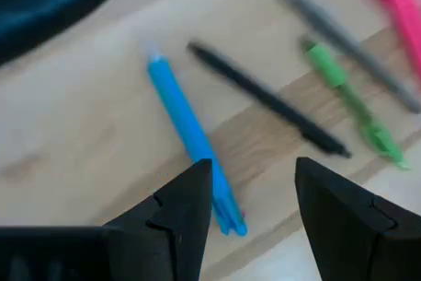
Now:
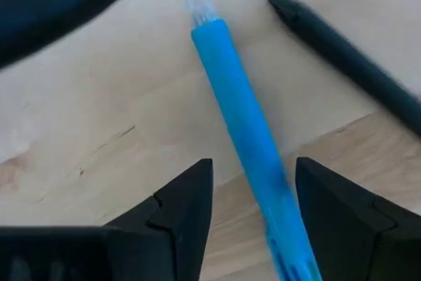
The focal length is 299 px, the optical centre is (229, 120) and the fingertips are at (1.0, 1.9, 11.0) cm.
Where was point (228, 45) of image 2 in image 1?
[169, 74]
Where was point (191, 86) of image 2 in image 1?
[147, 99]
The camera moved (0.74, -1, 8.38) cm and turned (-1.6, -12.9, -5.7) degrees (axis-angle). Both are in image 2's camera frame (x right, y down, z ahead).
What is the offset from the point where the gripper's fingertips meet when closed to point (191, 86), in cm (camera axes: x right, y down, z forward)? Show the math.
Same point in image 1: (147, 99)
Lens distortion: small
With the camera's turn undone = (147, 99) rotated by (1.6, 12.9, 5.7) degrees = (219, 87)
Parallax in x = 219 - 191 = 28 px
Pixels from centre = 219 - 229 = -10 px
Depth = (focal length * move right - pixels from centre * move ahead) / parallax = (299 * 0.74 - (-10) * 8.38) / 28 = (221.26 - (-83.8)) / 28 = 305.06 / 28 = 10.9 cm
Right of the camera = (x - centre x) * depth / focal length = (191 - 229) * 10.9 / 299 = -1.4 cm
Down from the camera = (y - centre y) * depth / focal length = (86 - 120) * 10.9 / 299 = -1.2 cm
Offset = (right, down, depth) - fingertips = (-1.4, -1.2, 10.9) - (1.0, 1.9, 11.0) = (-2.4, -3.1, -0.1) cm
If I closed now, would that point be between the fingertips? no
